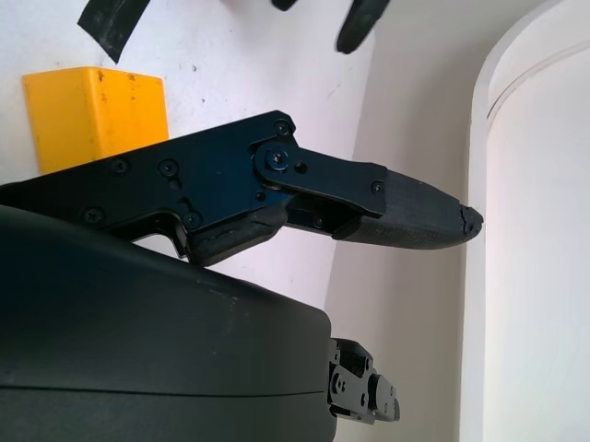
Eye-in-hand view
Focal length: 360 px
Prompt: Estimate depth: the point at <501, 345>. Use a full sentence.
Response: From where the picture was taken, the point at <501, 345> is about 0.82 m away.

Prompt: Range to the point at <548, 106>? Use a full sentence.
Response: The distance between the lens and the point at <548, 106> is 0.98 m.

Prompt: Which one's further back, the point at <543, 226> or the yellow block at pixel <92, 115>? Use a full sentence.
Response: Between the point at <543, 226> and the yellow block at pixel <92, 115>, the greater distance from the camera belongs to the point at <543, 226>.

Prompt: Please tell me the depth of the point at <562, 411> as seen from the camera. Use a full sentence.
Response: Relative to the camera, the point at <562, 411> sits at a depth of 0.74 m.

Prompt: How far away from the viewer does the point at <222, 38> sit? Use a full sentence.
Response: From the lens, the point at <222, 38> is about 0.32 m away.

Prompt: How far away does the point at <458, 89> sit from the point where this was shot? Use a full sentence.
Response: From the viewpoint of this photo, the point at <458, 89> is 1.04 m away.

